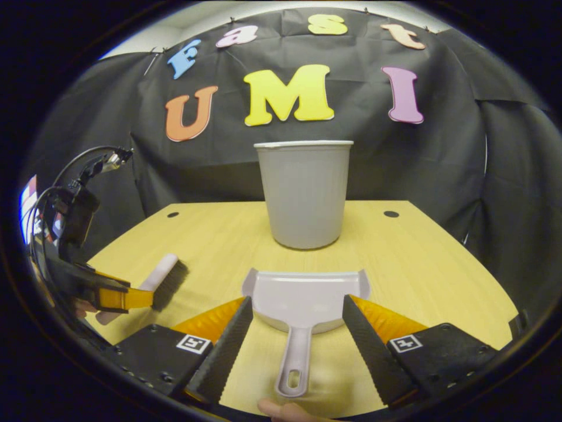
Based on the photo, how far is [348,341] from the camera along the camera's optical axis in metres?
0.184

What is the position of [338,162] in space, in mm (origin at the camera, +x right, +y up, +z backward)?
(102, 102, -331)

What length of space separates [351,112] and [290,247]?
562mm

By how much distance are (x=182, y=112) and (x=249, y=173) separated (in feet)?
1.572

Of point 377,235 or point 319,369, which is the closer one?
point 319,369

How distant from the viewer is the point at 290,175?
1.120 ft

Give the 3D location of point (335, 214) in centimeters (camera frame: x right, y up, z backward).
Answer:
(11.0, -0.7, -38.0)

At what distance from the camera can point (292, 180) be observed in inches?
13.57

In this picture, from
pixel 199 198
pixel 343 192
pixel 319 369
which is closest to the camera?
pixel 319 369

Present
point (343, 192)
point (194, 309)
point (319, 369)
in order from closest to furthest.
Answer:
point (319, 369)
point (194, 309)
point (343, 192)

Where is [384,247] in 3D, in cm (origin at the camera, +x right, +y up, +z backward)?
(24.3, -9.3, -40.0)

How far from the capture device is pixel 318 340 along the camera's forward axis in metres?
0.193

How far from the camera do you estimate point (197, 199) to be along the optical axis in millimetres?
868

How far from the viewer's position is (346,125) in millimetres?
599

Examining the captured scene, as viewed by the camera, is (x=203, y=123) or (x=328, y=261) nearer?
(x=328, y=261)

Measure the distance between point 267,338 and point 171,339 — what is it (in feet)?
0.639

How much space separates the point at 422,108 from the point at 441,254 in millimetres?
609

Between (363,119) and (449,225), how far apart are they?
655 millimetres

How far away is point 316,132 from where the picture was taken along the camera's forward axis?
634mm

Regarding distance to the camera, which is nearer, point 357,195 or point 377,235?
point 377,235

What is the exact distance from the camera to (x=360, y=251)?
1.307ft

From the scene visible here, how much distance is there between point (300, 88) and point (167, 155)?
0.676m

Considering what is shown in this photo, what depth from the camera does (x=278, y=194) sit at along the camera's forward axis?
0.371m
